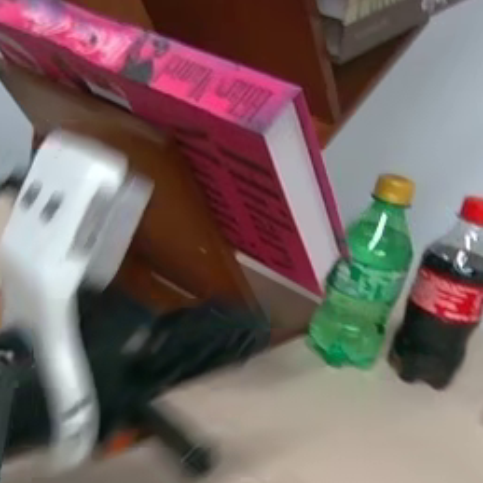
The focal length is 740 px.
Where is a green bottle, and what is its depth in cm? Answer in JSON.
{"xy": [355, 299], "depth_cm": 57.3}
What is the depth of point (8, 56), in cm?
50.8
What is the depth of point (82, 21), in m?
0.435
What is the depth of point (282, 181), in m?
0.380
